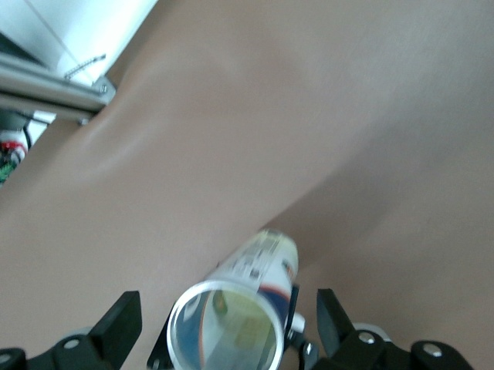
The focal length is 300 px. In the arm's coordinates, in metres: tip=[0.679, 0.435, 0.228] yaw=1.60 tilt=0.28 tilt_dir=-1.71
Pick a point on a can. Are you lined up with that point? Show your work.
Can: pixel (227, 323)
Going straight down, the gripper lands at: (244, 276)
Error right in the picture ≈ -0.017 m
Error up in the picture ≈ -0.042 m
Picture right, in the arm's axes = (cos(yaw), sin(yaw)) = (cos(1.60), sin(1.60)) = (-0.029, 1.000)
Picture up, in the arm's axes = (-sin(yaw), cos(yaw)) = (-1.000, -0.029)
Move = error right × picture right + error up × picture up = -0.017 × (-0.029, 1.000) + (-0.042) × (-1.000, -0.029) = (0.042, -0.016) m
Target = tip + move = (0.679, 0.435) + (0.042, -0.016) = (0.721, 0.419) m
Distance to move = √(0.042² + (-0.016)²) = 0.045 m
Lined up (within 0.02 m)? 0.045 ≥ 0.02, so no
